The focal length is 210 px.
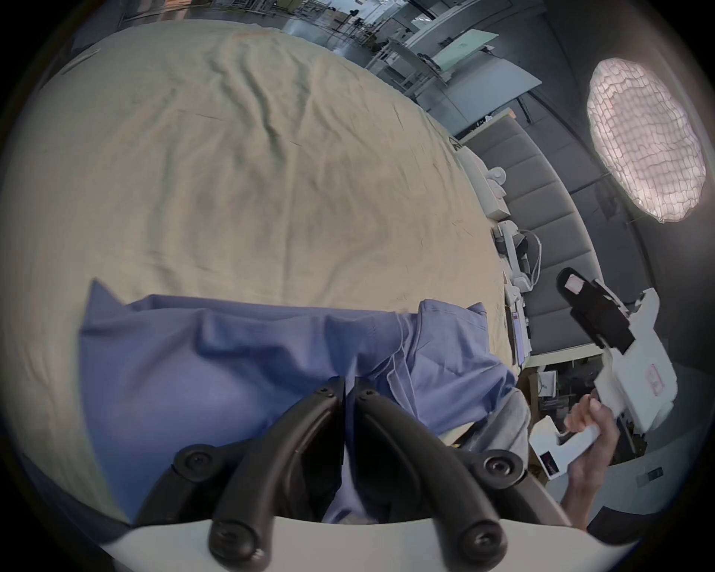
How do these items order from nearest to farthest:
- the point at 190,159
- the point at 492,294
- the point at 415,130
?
the point at 190,159
the point at 492,294
the point at 415,130

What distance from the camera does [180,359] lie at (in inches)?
3.59

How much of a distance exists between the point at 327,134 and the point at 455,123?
118.63 inches

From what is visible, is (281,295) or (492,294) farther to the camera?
(492,294)

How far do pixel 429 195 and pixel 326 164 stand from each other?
234mm

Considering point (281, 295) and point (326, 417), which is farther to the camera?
point (281, 295)

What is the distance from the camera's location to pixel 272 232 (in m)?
0.16

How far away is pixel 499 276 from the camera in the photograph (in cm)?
49.6

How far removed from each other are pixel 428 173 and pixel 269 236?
401mm

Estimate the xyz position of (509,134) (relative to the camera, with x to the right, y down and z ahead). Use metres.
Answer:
(0.744, -0.748, 0.672)

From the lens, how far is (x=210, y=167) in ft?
0.44

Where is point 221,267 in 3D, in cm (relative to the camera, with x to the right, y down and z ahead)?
(-9.5, -1.3, 12.8)

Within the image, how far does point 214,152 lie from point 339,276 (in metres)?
0.17

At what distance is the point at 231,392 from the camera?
10.3cm

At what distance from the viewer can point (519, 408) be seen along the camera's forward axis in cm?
30.2

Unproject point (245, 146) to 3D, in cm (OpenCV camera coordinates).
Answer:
(-11.2, -14.1, 16.2)

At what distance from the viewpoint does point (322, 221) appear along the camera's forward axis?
0.20 meters

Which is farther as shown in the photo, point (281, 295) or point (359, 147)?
point (359, 147)

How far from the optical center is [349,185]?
0.23 m

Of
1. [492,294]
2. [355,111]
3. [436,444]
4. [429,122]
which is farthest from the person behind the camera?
[429,122]

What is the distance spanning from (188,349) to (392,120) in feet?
1.91

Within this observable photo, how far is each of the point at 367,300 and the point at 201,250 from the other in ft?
0.49

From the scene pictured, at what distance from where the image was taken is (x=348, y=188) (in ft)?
0.76
